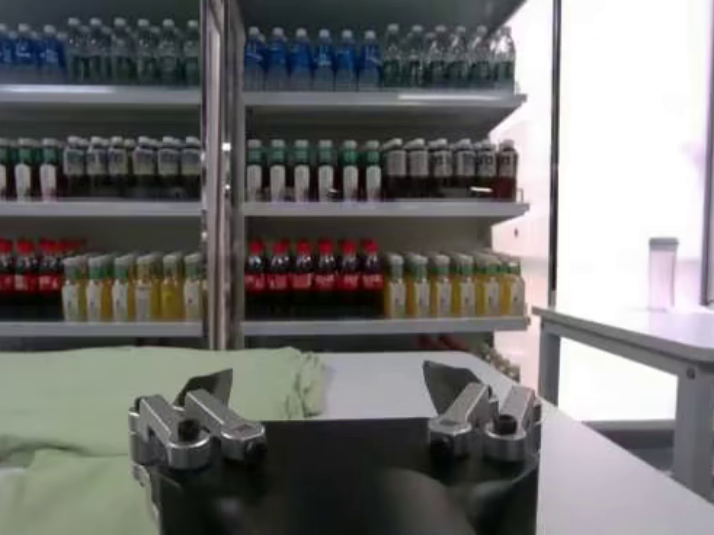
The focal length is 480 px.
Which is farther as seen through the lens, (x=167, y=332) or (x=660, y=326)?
(x=167, y=332)

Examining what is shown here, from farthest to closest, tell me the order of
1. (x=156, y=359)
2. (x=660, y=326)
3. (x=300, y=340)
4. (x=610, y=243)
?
(x=610, y=243) > (x=300, y=340) > (x=660, y=326) > (x=156, y=359)

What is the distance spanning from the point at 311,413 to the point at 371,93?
47.96 inches

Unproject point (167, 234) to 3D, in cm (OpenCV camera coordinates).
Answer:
(-68.2, -11.7, 168.6)

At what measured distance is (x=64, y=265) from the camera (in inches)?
53.44

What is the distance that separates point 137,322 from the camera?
137.8 centimetres

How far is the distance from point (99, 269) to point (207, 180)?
1.468ft

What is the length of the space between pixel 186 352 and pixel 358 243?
3.698ft

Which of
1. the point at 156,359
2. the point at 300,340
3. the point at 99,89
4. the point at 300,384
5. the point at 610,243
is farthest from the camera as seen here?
the point at 610,243

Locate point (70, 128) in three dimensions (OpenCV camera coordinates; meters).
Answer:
(-1.007, -0.488, 1.616)

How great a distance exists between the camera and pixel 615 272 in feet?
7.037

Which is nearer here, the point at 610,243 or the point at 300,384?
the point at 300,384

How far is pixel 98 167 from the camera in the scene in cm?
138.6

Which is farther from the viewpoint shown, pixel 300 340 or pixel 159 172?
pixel 300 340

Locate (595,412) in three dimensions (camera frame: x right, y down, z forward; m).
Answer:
(1.049, 0.641, 2.202)

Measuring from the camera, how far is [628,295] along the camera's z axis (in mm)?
2162

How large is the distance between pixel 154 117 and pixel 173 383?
4.082ft

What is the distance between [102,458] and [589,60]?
2.316m

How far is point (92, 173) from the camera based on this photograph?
1386 millimetres

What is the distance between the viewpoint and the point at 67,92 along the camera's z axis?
1351 millimetres

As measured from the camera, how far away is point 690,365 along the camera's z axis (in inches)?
32.74

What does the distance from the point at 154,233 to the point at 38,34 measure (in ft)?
2.288

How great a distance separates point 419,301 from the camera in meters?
1.476
